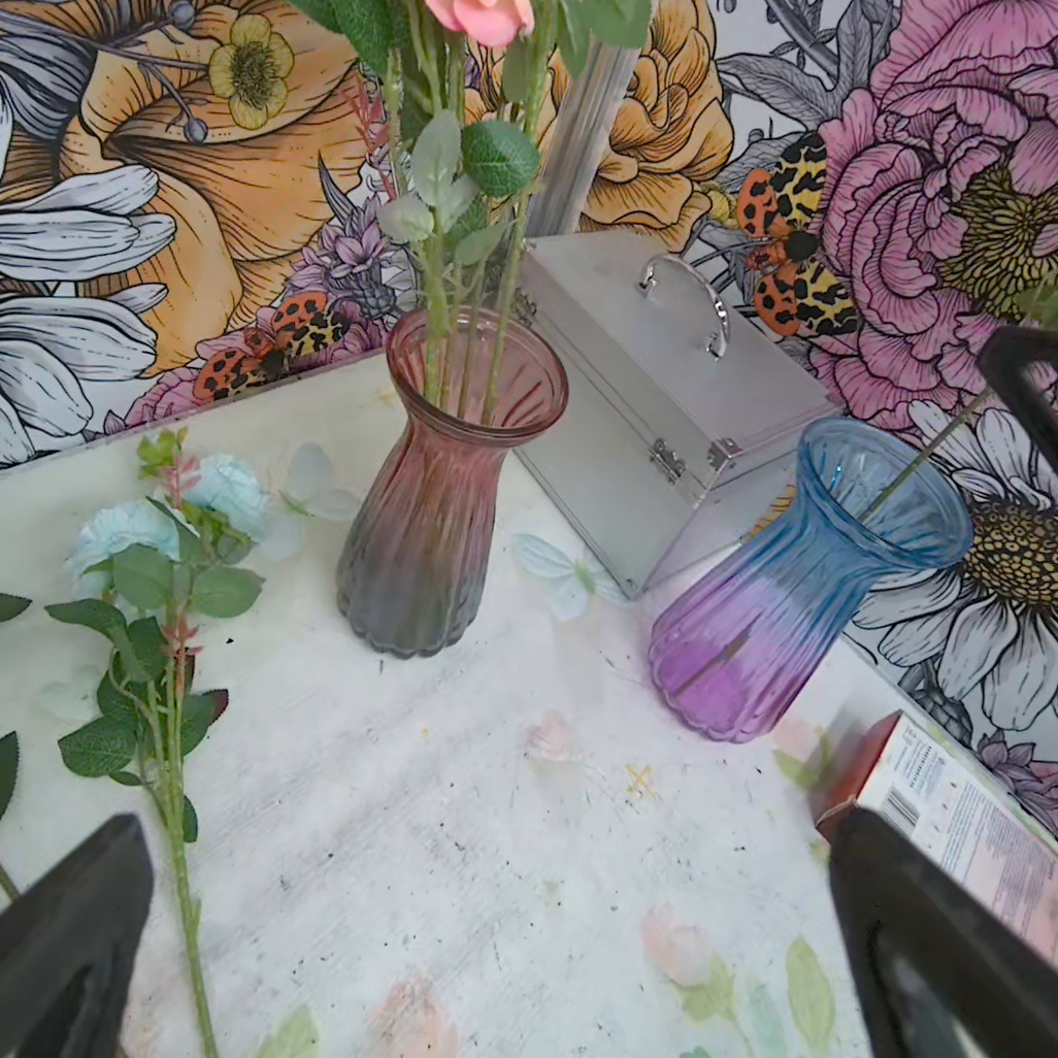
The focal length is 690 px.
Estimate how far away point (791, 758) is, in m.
0.522
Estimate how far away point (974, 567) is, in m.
0.588
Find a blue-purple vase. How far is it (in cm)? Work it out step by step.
Position in the image: (805, 592)
Edge pixels: (697, 730), (917, 451)
Size in the image = √((917 − 697)² + (730 − 451)²) = 355 px
Physical size ≈ 22.9 cm
Distance from the camera = focal length × physical size / size in the image = 690 × 22.9 / 355 = 44.5 cm
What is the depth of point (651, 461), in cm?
52.6
